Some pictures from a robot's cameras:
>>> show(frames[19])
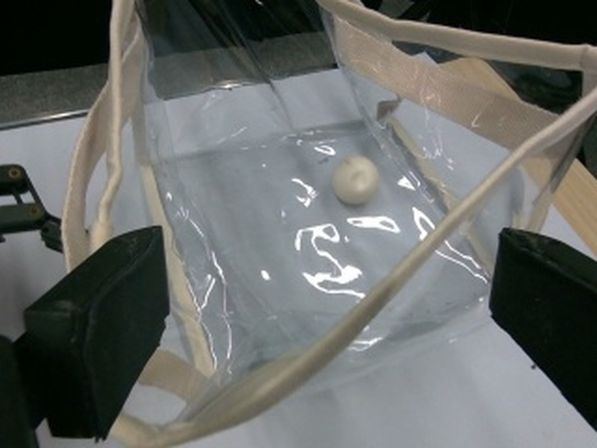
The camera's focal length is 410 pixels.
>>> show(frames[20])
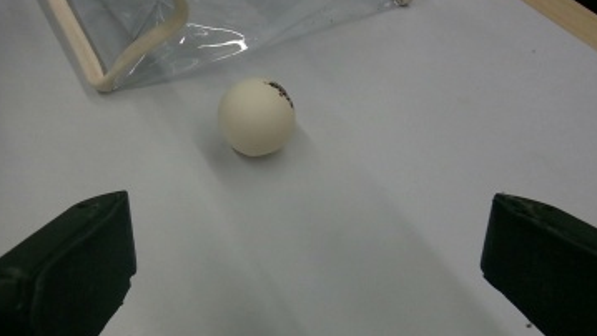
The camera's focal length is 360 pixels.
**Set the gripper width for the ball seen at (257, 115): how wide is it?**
3.8 cm

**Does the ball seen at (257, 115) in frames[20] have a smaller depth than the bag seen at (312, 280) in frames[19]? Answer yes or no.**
Yes

